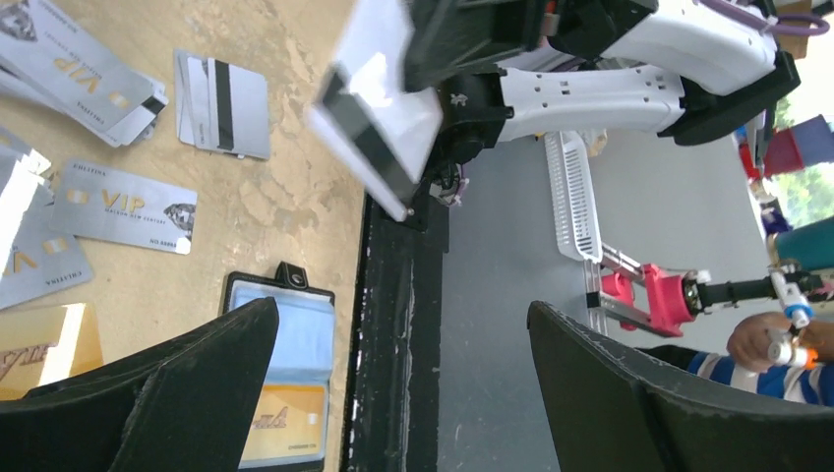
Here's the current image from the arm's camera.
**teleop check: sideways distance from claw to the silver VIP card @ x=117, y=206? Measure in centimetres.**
Just about 21.3 centimetres left.

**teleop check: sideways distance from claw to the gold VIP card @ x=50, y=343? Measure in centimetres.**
Just about 22.2 centimetres left.

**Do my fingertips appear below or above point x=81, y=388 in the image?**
In the image, the fingertips are above point x=81, y=388.

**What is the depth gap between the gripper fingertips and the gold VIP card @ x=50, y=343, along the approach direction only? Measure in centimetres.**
Around 4.4 centimetres forward.

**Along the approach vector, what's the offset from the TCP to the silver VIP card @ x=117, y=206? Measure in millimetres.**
Approx. 139 millimetres.

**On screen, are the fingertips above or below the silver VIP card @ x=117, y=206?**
The fingertips appear below the silver VIP card @ x=117, y=206 in the photo.

